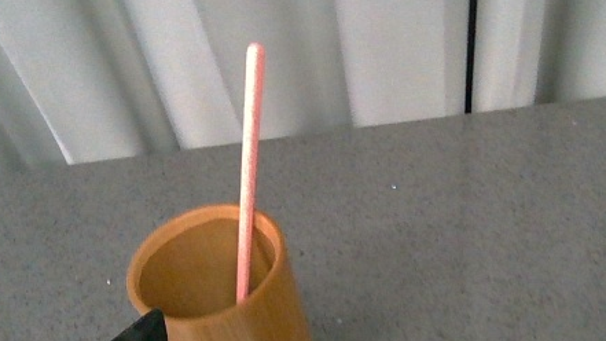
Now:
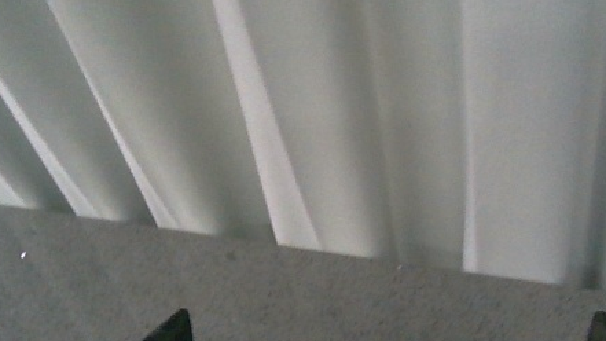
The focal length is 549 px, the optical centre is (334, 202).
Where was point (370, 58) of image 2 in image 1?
out of view
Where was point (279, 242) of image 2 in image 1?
out of view
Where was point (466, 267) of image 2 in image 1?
[67, 163]
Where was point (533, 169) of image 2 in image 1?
[65, 64]
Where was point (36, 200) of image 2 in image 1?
out of view
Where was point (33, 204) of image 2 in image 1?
out of view
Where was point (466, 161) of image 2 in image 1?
[13, 67]
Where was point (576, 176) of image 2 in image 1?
[111, 68]
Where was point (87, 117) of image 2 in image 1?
out of view
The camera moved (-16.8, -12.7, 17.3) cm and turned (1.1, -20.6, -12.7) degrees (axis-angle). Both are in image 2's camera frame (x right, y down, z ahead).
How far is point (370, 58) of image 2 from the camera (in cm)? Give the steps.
Same point in image 1: out of view, so can't triangulate
Depth by eye ≈ 44.6 cm
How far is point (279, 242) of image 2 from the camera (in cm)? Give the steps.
Same point in image 1: out of view, so can't triangulate
Depth by eye ≈ 55.7 cm
